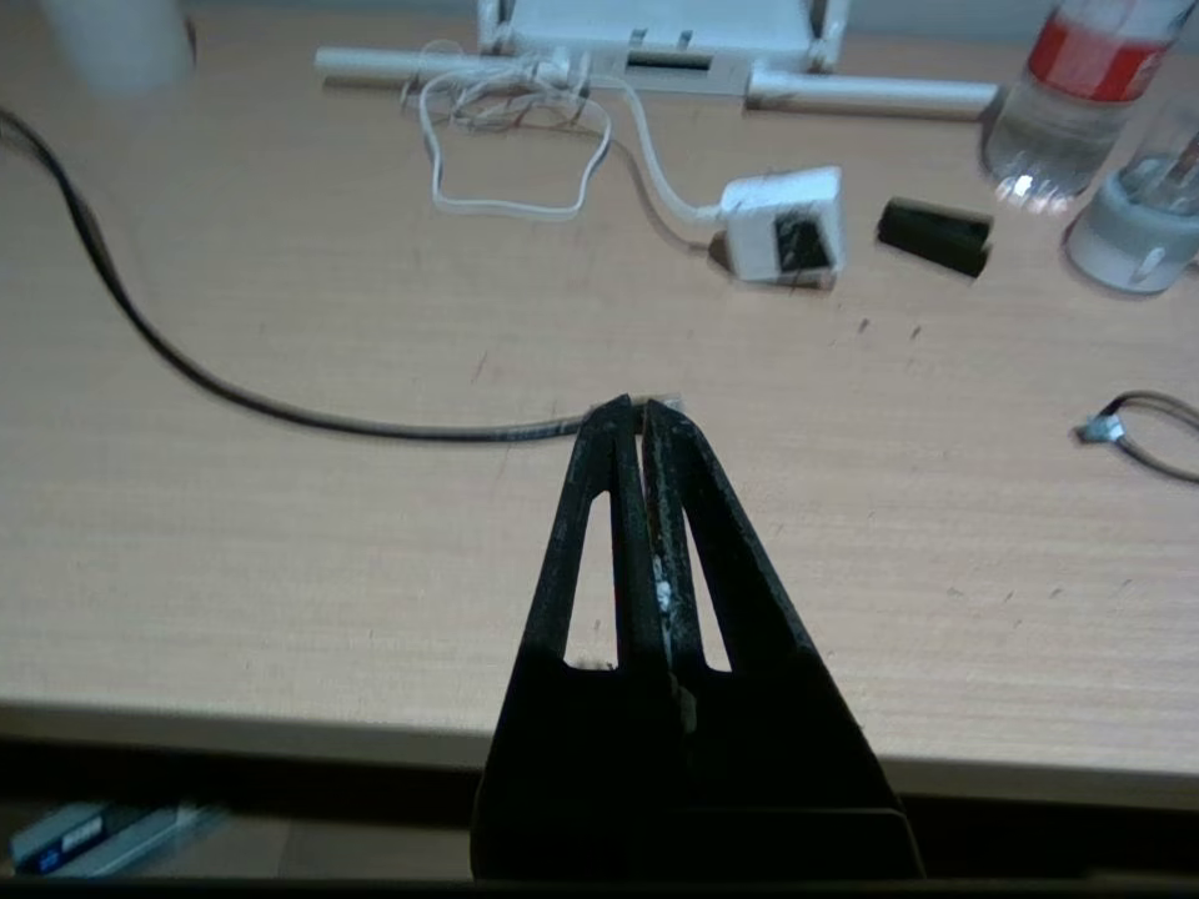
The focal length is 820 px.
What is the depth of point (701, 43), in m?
0.525
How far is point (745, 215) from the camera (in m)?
0.402
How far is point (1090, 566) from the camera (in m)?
0.320
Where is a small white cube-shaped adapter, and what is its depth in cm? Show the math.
Location: (781, 207)
Edge pixels: (726, 232), (842, 224)
Span in the image = sqrt((842 - 726)**2 + (232 - 224)**2) = 116 px
Real span ~ 5.6 cm
Distance from the camera = focal length * real span / span in the image = 820 * 5.6 / 116 = 39.6 cm
